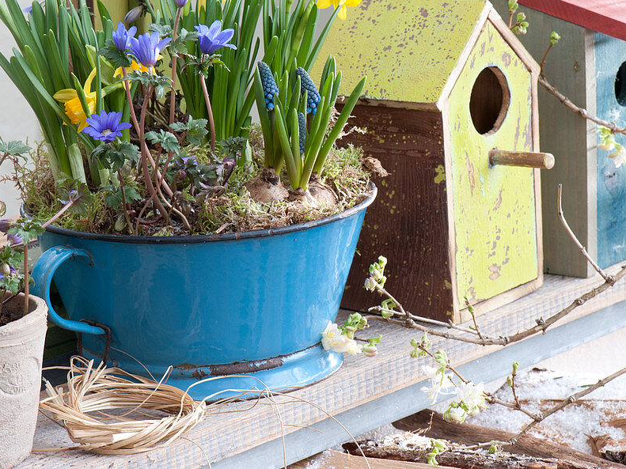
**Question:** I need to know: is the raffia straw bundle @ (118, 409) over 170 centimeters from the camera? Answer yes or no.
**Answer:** no

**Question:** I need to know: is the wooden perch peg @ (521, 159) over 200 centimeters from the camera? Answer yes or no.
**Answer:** no

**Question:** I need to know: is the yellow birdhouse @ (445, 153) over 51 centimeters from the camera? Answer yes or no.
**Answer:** yes

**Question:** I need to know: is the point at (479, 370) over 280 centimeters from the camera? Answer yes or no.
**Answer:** no

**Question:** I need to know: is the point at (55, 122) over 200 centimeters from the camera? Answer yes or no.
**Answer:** no

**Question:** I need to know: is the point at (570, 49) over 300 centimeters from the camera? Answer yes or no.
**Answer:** no

